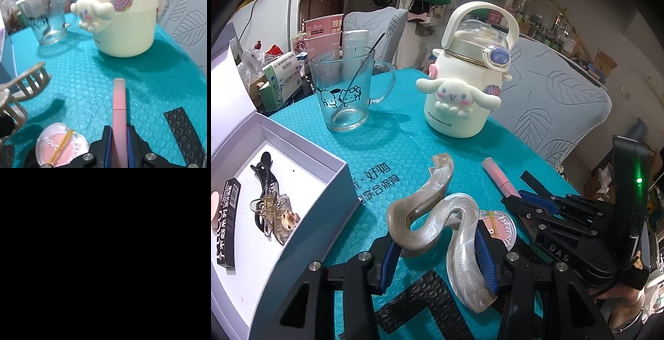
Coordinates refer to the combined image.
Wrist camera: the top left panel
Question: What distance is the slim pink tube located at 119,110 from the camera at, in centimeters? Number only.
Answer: 12.7

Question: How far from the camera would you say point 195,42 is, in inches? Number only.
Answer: 10.1

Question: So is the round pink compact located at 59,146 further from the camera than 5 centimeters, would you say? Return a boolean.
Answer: true

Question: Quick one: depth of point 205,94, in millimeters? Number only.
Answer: 134

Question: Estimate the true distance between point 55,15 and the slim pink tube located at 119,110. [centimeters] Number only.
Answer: 21.7

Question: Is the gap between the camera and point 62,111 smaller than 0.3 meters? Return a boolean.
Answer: true

